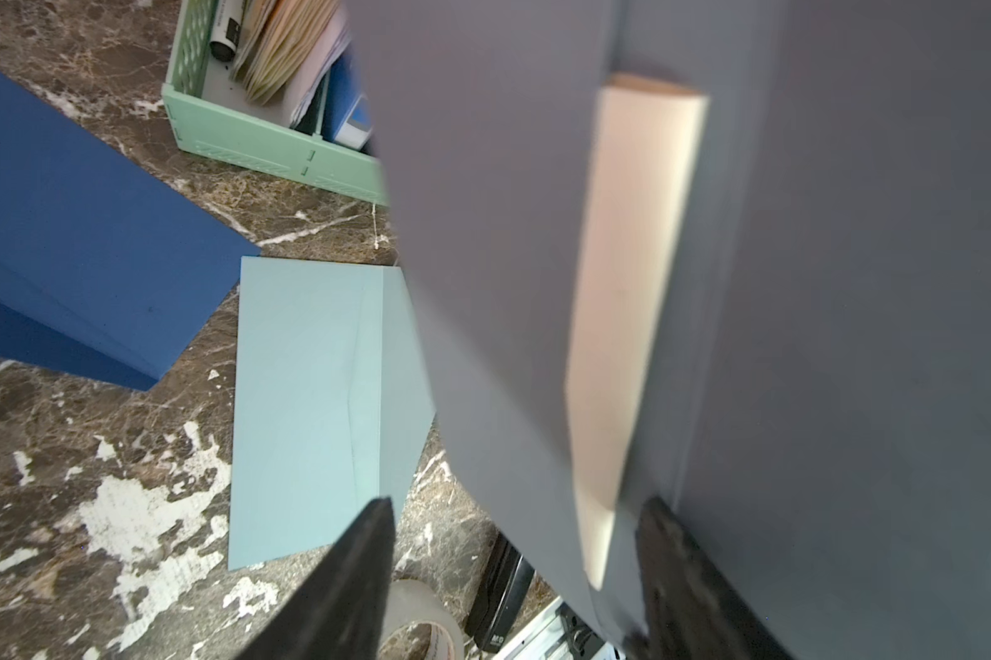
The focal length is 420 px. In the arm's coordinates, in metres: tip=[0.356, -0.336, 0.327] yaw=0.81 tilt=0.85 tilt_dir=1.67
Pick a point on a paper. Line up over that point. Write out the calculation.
Paper: at (332, 392)
Going straight down, the gripper lands at: (293, 395)
Offset right in the picture ≈ 0.030 m
Offset up in the picture ≈ 0.001 m
Picture right, in the arm's axes = (cos(yaw), sin(yaw)) = (cos(0.81), sin(0.81)) = (0.689, 0.724)
Picture up, in the arm's axes = (-sin(yaw), cos(yaw)) = (-0.724, 0.689)
Move = offset right · picture right + offset up · picture up = 0.030 · (0.689, 0.724) + 0.001 · (-0.724, 0.689) = (0.020, 0.022) m
New position = tip + move = (0.356, -0.336) + (0.020, 0.022) = (0.376, -0.314) m
Length of the move = √(0.020² + 0.022²) = 0.030 m
Already lined up (within 0.02 m)? 0.030 ≥ 0.02, so no
